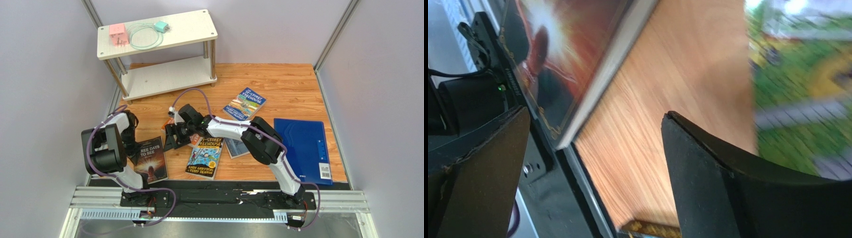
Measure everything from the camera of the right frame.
the depth at the orange-green book near 821,51? [mm]
=> Along the camera's viewing axis, the orange-green book near 821,51 is 86 mm out.
Figure out whether the orange-green book near 821,51 lies left or right of the hand.
=> The orange-green book near 821,51 is positioned to the gripper's right.
